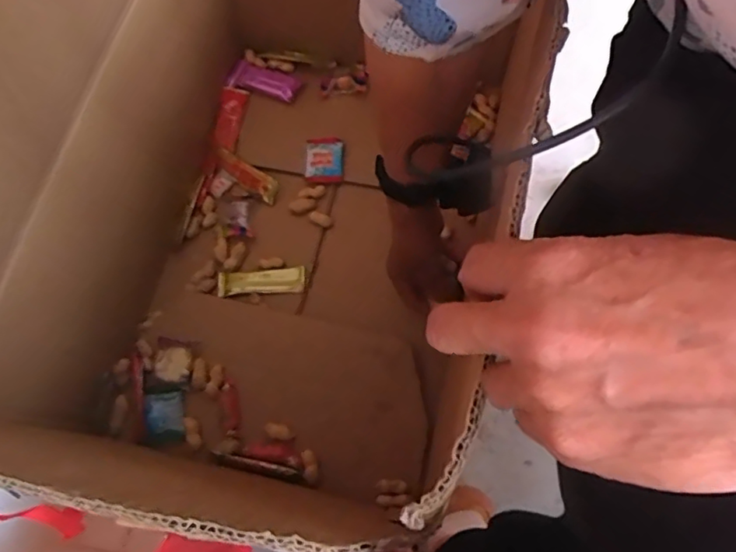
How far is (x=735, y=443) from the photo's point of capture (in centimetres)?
16.1

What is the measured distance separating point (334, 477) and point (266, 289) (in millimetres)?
230

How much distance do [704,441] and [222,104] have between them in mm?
701

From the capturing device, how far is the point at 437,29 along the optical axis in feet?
0.934

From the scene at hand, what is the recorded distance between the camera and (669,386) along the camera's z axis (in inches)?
6.53

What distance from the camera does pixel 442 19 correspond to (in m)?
0.277

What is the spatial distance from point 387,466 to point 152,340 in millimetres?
299

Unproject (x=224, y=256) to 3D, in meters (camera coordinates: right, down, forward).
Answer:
(-0.178, -0.024, 0.712)

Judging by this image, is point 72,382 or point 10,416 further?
point 72,382

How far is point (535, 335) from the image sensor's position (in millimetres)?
178

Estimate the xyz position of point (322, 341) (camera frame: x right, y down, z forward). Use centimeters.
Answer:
(-5.1, 7.4, 65.0)

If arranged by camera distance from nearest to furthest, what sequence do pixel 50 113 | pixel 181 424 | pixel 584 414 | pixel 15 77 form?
pixel 584 414
pixel 15 77
pixel 50 113
pixel 181 424

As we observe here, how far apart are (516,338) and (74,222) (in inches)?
18.95

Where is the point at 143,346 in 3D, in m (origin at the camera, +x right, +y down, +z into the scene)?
(-0.253, 0.079, 0.649)

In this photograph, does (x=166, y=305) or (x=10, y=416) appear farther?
(x=166, y=305)

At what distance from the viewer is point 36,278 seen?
504 mm

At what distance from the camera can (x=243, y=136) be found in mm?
748

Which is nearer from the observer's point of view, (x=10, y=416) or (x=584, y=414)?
(x=584, y=414)

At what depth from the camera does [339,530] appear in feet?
2.109

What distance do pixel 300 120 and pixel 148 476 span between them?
1.521ft

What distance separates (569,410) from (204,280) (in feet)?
1.900

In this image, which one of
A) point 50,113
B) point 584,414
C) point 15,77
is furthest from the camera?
point 50,113

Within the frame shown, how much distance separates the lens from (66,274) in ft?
1.777
